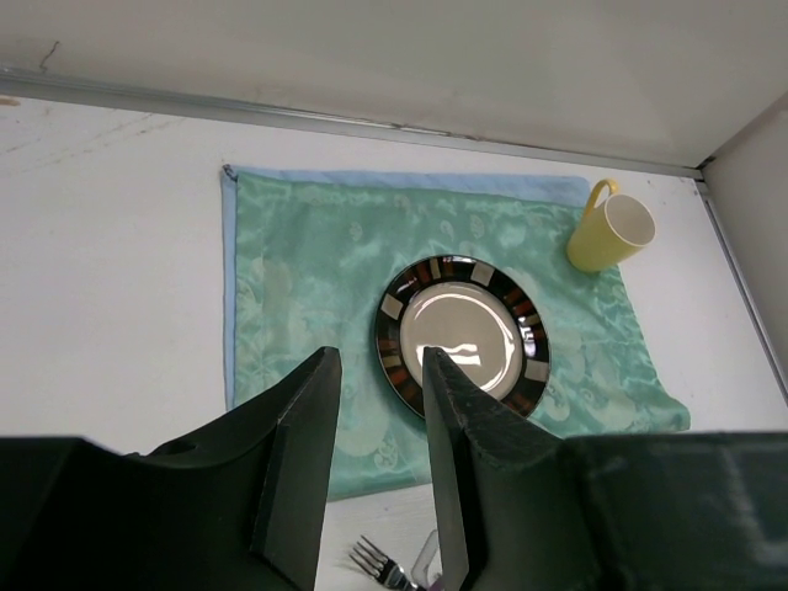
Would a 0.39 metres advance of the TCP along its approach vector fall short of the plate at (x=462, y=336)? No
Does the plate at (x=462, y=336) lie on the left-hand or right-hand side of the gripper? Right
